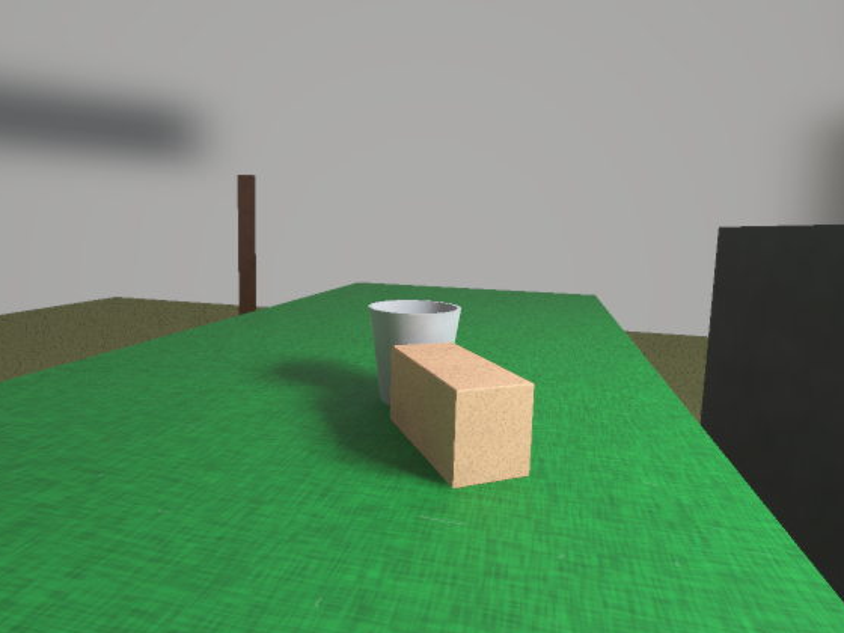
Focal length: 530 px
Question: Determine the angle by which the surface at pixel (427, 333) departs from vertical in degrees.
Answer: 9

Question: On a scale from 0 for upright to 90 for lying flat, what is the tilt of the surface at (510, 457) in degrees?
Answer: 0

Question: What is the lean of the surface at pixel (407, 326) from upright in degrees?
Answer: 8

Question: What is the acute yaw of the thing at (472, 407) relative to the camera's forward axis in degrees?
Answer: 22

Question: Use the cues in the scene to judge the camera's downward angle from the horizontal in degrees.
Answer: 10

